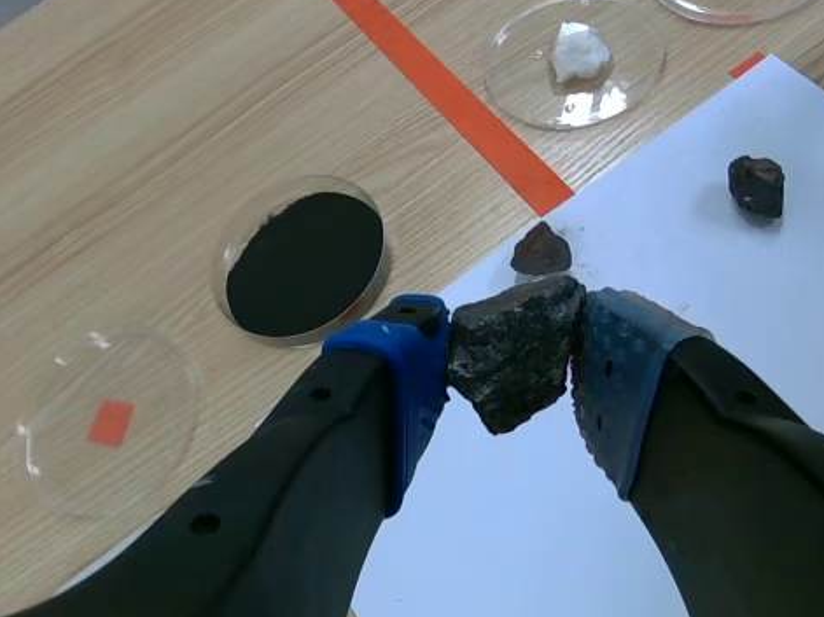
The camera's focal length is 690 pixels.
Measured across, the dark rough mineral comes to 28 mm.
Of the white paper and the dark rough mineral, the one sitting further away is the white paper.
